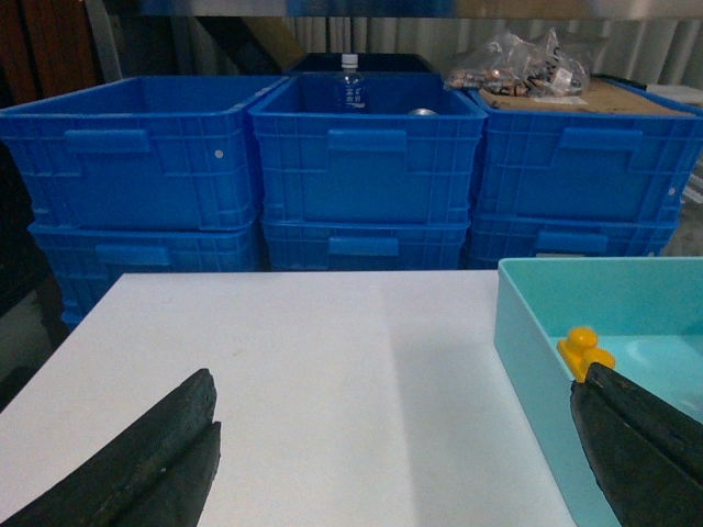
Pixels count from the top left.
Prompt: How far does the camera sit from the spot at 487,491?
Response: Approx. 341 mm

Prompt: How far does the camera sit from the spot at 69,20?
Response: Approx. 832 mm

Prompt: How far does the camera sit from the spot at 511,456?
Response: Approx. 369 mm

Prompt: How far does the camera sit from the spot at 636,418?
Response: Approx. 83 mm

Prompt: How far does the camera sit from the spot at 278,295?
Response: Approx. 579 mm

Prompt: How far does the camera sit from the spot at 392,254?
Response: Approx. 656 mm

